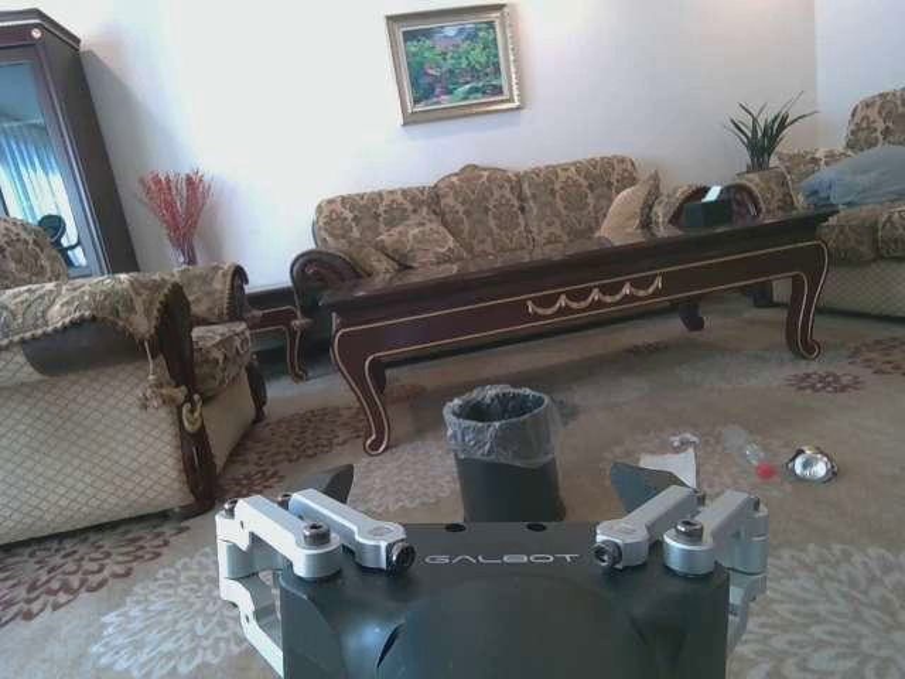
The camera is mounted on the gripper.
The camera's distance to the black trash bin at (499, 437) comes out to 107.4 centimeters.
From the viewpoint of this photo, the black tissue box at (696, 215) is 198.3 centimeters away.
